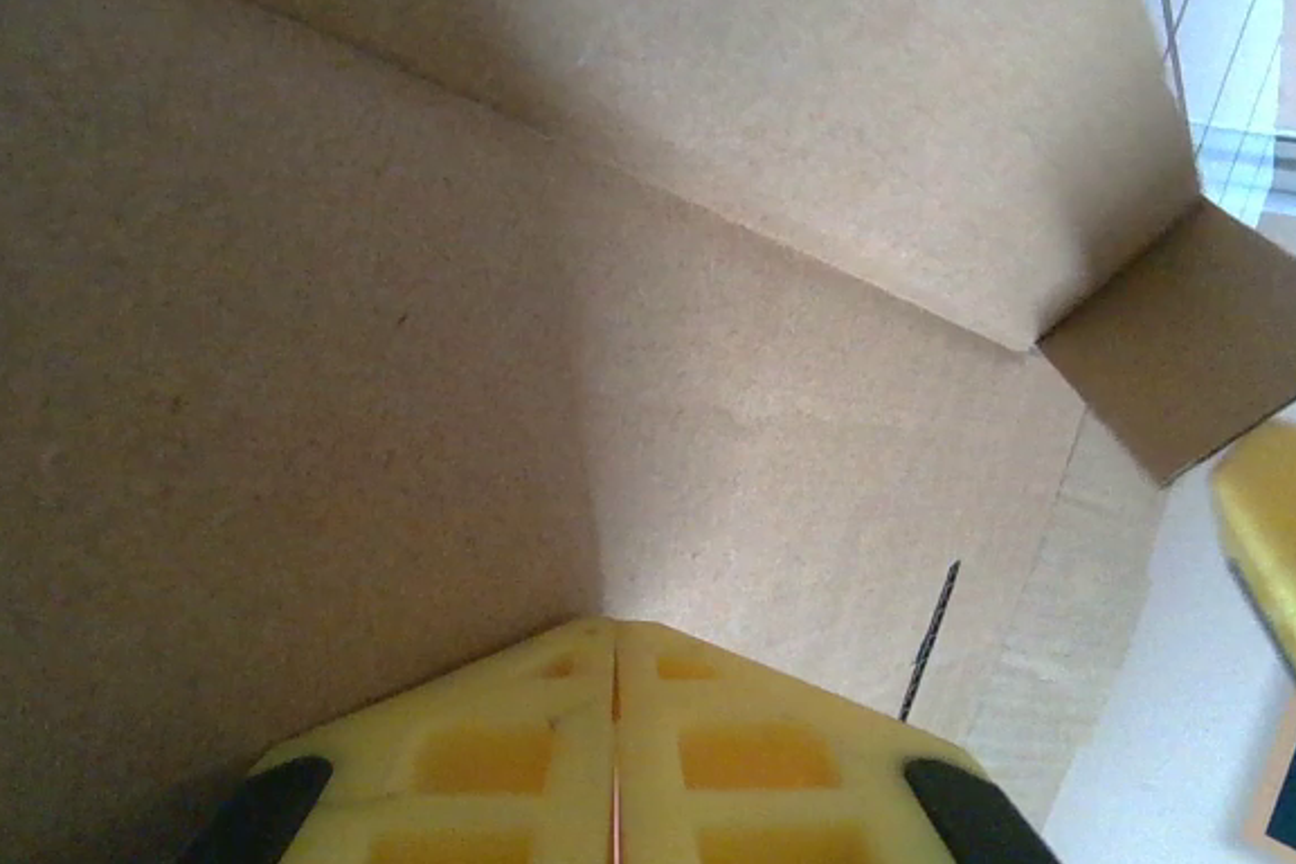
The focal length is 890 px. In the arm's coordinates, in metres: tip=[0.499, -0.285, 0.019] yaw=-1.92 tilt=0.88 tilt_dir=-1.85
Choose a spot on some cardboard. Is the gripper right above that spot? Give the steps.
Cardboard: at (307, 383)
Spot straight below the gripper: (590, 647)
Offset right in the image ≈ -0.028 m
Offset up in the image ≈ 0.041 m
Image right, in the arm's axes = (cos(yaw), sin(yaw)) = (cos(-1.92), sin(-1.92)) = (-0.342, -0.940)
Image up, in the arm's axes = (-sin(yaw), cos(yaw)) = (0.940, -0.342)
Move = offset right · image right + offset up · image up = -0.028 · (-0.342, -0.940) + 0.041 · (0.940, -0.342) = (0.048, 0.012) m
New position = tip + move = (0.499, -0.285) + (0.048, 0.012) = (0.547, -0.273) m
Length of the move = √(0.048² + 0.012²) = 0.049 m
Lined up (within 0.02 m)? 0.049 ≥ 0.02, so no
